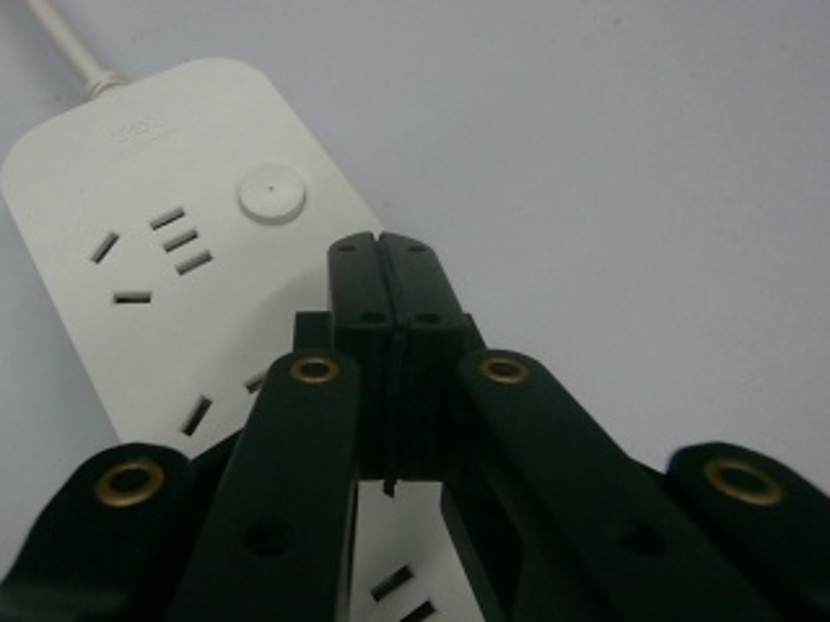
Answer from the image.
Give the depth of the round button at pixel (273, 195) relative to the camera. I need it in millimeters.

121

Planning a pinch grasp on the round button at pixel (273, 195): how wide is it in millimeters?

14

